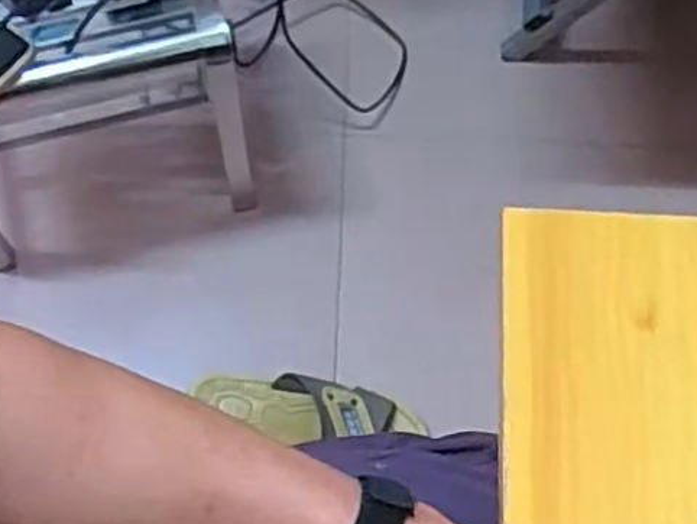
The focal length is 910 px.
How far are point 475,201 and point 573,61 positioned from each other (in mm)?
230

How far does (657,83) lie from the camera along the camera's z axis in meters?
1.128

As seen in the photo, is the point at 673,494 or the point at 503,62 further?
the point at 503,62

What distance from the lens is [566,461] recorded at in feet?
1.589

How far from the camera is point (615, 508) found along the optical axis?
47.1cm

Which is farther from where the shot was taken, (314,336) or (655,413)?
(314,336)

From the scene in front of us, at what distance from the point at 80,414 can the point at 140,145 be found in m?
0.770

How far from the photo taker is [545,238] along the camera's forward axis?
518mm

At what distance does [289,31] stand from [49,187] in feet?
1.117

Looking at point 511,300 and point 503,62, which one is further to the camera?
point 503,62

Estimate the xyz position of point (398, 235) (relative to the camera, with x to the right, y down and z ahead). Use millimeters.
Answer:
(55, -27, 1025)

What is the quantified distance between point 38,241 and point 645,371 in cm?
75.3

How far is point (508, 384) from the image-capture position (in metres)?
0.499

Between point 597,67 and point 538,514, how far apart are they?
77.5cm

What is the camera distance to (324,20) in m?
1.140

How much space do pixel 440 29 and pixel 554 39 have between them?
0.446 feet

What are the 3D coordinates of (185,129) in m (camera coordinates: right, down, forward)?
(-0.195, -0.156, 1.111)

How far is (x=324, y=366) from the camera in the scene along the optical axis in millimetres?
955

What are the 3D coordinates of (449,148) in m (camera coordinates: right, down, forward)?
(0.116, -0.129, 1.085)

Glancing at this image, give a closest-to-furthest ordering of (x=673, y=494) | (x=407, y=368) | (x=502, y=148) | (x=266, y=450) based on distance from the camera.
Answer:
(x=266, y=450), (x=673, y=494), (x=407, y=368), (x=502, y=148)

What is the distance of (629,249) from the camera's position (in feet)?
1.693

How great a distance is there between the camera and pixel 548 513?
0.473 metres

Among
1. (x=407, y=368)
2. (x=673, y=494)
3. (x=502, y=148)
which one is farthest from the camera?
(x=502, y=148)
